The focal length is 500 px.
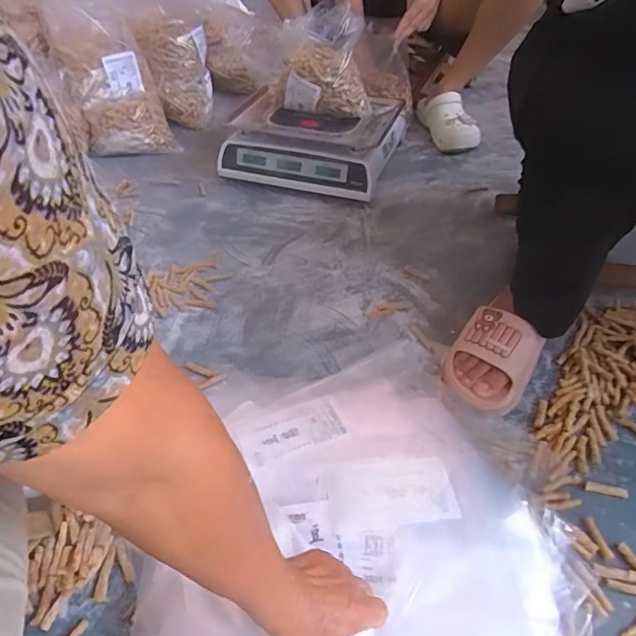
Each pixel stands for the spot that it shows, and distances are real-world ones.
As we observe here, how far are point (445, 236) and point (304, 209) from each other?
0.287 metres

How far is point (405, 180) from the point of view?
1.097 metres

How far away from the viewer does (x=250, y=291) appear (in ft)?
2.749

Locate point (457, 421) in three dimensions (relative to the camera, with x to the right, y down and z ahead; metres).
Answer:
(0.172, 0.127, 0.620)

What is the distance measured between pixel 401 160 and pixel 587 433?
2.510 ft

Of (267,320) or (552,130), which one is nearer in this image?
(552,130)

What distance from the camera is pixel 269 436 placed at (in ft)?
1.961

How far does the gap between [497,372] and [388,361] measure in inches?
5.67

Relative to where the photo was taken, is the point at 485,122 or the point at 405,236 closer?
the point at 405,236

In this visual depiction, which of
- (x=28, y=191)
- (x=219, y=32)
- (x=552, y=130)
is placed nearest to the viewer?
(x=28, y=191)

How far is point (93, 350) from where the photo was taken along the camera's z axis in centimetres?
16.5

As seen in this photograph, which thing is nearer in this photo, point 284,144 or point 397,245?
point 397,245

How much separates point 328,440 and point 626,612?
13.01 inches

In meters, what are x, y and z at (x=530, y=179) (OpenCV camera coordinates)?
(0.331, -0.217, 0.784)

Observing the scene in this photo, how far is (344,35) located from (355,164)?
272 millimetres

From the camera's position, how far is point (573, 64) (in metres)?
0.553

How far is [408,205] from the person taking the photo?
1.036 m

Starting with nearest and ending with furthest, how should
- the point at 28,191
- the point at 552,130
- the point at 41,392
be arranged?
1. the point at 28,191
2. the point at 41,392
3. the point at 552,130

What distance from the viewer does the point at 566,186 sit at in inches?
29.92

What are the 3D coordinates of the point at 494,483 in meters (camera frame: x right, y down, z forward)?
(0.189, 0.177, 0.542)

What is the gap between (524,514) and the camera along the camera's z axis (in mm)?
520

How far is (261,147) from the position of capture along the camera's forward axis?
1.047 m

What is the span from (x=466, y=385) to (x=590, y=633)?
28.3cm
